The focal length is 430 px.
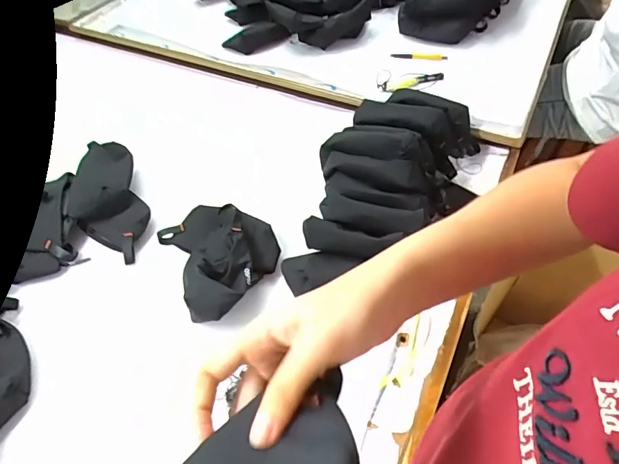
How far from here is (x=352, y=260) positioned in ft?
2.113

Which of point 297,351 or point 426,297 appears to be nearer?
point 297,351

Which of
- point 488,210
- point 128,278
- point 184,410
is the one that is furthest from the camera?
point 128,278

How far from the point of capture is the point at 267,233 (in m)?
0.695

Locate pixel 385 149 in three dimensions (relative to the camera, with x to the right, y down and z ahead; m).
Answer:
(0.123, -0.133, 0.691)

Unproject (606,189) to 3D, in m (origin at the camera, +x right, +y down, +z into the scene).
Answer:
(0.192, -0.028, 0.277)

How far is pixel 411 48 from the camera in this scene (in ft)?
3.246

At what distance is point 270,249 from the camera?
0.688 metres

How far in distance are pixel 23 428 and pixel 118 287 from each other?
22.6 cm

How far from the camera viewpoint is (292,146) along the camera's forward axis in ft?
3.652

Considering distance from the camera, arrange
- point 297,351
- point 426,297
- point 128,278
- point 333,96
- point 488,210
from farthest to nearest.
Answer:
1. point 333,96
2. point 128,278
3. point 488,210
4. point 426,297
5. point 297,351

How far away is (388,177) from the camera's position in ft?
2.222

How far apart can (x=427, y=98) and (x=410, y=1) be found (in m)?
0.372

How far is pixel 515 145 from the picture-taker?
81.7 cm

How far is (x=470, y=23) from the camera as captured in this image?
3.312 ft

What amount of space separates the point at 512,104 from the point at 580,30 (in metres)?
0.383

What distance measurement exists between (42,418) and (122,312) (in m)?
0.172

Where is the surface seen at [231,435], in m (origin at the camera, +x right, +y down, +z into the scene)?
(-0.042, 0.109, 0.229)

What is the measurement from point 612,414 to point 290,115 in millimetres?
951

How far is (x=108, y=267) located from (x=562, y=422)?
0.698 metres

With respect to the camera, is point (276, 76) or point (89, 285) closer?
point (89, 285)

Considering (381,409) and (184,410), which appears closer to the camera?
(381,409)

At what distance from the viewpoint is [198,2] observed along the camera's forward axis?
4.058 ft
